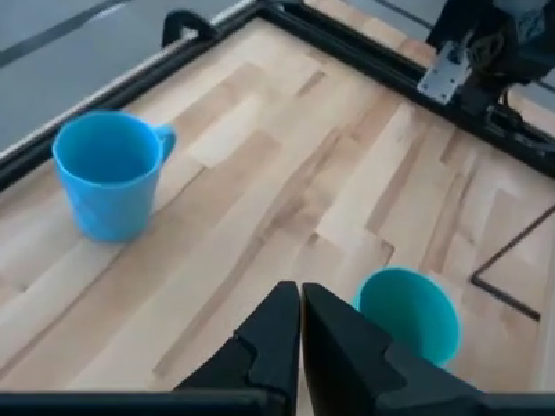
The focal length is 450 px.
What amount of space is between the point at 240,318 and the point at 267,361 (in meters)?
0.361

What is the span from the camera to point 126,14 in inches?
84.83

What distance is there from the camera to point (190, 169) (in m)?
0.515

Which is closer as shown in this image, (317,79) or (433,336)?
(433,336)

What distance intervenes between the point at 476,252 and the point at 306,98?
1.009 feet

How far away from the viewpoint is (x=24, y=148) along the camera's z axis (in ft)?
1.501

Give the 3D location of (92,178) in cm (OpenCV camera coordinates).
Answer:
(-17.9, -2.8, 42.5)

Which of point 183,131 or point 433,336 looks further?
point 183,131

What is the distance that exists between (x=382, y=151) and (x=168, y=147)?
30.8cm

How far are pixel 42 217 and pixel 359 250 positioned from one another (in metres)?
0.331

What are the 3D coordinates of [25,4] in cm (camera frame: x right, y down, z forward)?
(-115.5, -93.2, 202.3)

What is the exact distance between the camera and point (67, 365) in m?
0.352

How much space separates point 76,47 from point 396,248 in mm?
1892

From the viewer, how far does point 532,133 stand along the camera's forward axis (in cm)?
69.8

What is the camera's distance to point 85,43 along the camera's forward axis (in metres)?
1.961

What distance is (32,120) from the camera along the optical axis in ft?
5.387

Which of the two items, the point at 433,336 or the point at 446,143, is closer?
the point at 433,336

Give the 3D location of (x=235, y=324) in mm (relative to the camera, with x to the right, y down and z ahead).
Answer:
(-39, 108, 411)

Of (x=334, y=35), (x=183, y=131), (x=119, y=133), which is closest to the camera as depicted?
(x=119, y=133)

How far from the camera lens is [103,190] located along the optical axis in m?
0.358

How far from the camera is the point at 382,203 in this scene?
1.822ft

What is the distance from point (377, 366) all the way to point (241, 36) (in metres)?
0.715

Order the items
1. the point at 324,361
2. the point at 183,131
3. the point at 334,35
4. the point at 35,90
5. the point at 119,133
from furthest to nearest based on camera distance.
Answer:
the point at 35,90 → the point at 334,35 → the point at 183,131 → the point at 119,133 → the point at 324,361
